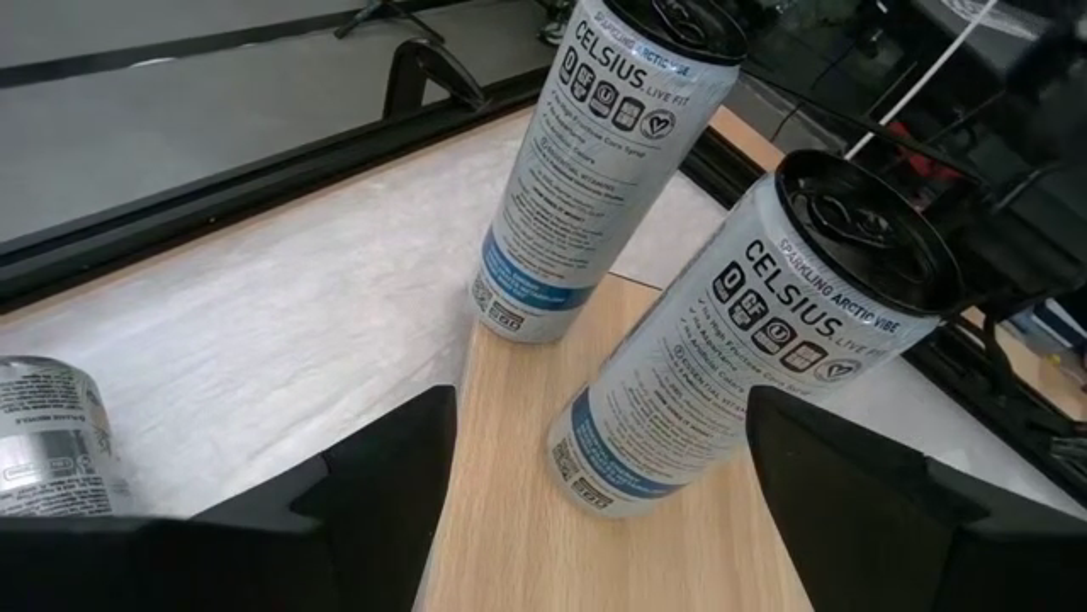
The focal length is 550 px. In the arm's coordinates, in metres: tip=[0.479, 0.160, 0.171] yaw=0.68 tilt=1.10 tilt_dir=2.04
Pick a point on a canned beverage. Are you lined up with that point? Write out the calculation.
Canned beverage: at (61, 481)
Going straight down, the gripper lands at: (444, 573)
Error right in the image ≈ -0.123 m
Error up in the image ≈ 0.012 m
Image right, in the arm's axes = (cos(yaw), sin(yaw)) = (cos(0.68), sin(0.68)) = (0.778, 0.629)
Image up, in the arm's axes = (-sin(yaw), cos(yaw)) = (-0.629, 0.778)
Move = error right · image right + error up · image up = -0.123 · (0.778, 0.629) + 0.012 · (-0.629, 0.778) = (-0.103, -0.068) m
Goal = tip + move = (0.479, 0.160) + (-0.103, -0.068) = (0.376, 0.092) m
Length of the move = √((-0.103)² + (-0.068)²) = 0.123 m
Lined up (within 0.02 m)? 0.123 ≥ 0.02, so no
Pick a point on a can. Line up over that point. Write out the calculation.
Can: at (651, 51)
Going straight down, the gripper lands at: (444, 573)
Error right in the image ≈ 0.008 m
Error up in the image ≈ 0.101 m
Image right, in the arm's axes = (cos(yaw), sin(yaw)) = (cos(0.68), sin(0.68)) = (0.778, 0.629)
Image up, in the arm's axes = (-sin(yaw), cos(yaw)) = (-0.629, 0.778)
Move = error right · image right + error up · image up = 0.008 · (0.778, 0.629) + 0.101 · (-0.629, 0.778) = (-0.057, 0.084) m
Goal = tip + move = (0.479, 0.160) + (-0.057, 0.084) = (0.422, 0.244) m
Length of the move = √((-0.057)² + 0.084²) = 0.102 m
Lined up already (within 0.02 m)? 0.102 ≥ 0.02, so no
